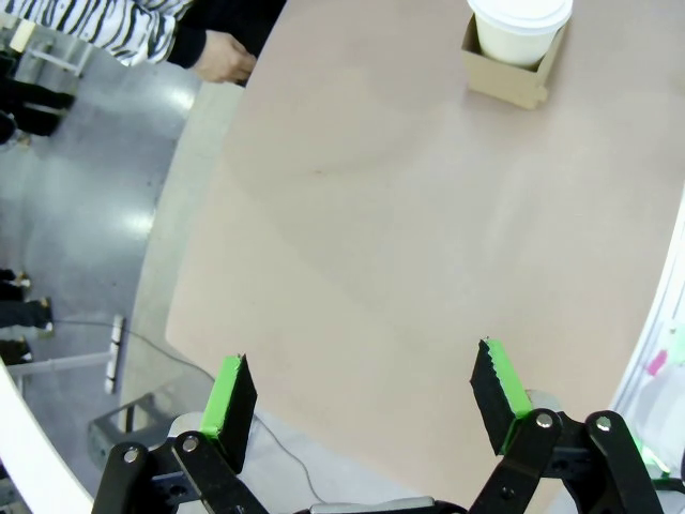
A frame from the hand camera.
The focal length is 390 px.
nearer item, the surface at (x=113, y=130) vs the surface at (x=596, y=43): surface at (x=596, y=43)
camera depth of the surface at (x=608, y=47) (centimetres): 34.3
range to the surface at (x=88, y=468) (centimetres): 216.0
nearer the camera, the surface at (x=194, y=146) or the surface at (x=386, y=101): surface at (x=386, y=101)
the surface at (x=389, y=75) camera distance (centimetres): 44.9
